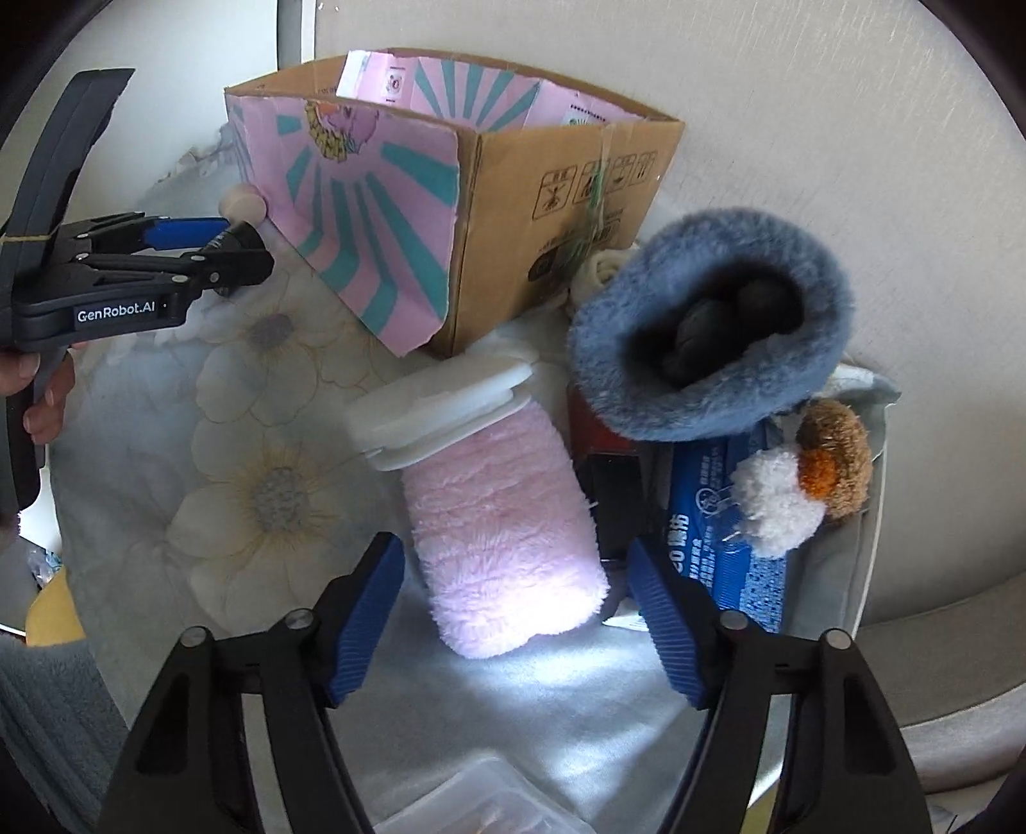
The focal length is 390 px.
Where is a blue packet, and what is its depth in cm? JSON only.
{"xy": [706, 554], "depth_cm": 11.8}
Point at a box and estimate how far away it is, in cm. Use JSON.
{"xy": [447, 195], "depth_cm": 9.9}
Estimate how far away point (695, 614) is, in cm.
7.0
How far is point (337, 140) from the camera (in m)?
0.109
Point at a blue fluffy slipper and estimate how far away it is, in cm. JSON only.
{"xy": [728, 319], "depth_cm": 11.4}
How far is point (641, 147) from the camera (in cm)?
13.8
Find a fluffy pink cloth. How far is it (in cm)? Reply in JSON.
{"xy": [504, 531], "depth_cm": 10.2}
